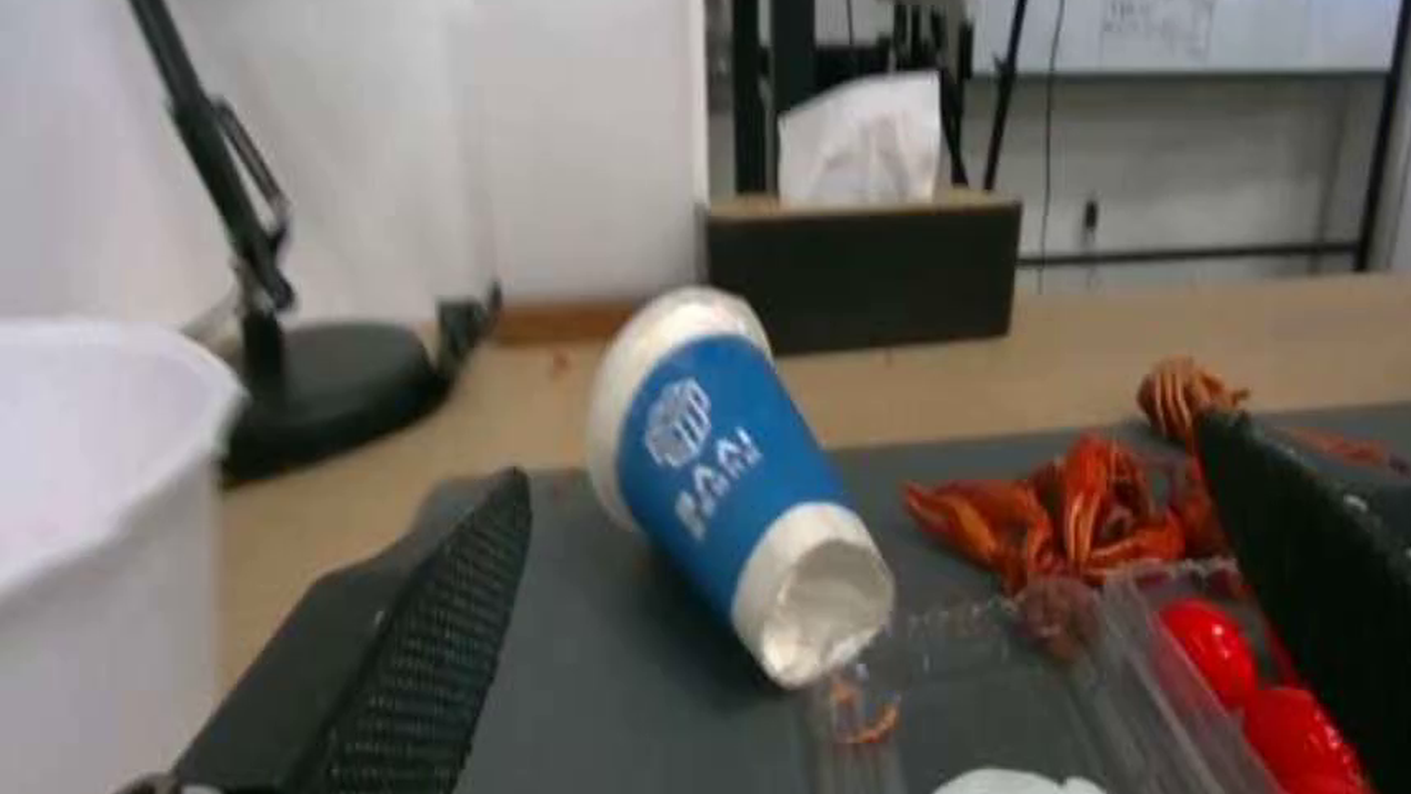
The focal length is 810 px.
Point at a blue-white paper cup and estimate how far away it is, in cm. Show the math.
Location: (705, 458)
Endpoints: (647, 536), (817, 446)
Span in the image = sqrt((817 - 647)**2 + (536 - 446)**2) = 192 px
True span ~ 7.1 cm
Distance from the camera = focal length * true span / span in the image = 810 * 7.1 / 192 = 30.0 cm
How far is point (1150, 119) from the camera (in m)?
2.756
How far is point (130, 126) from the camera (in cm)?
58.0
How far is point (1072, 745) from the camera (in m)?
0.253
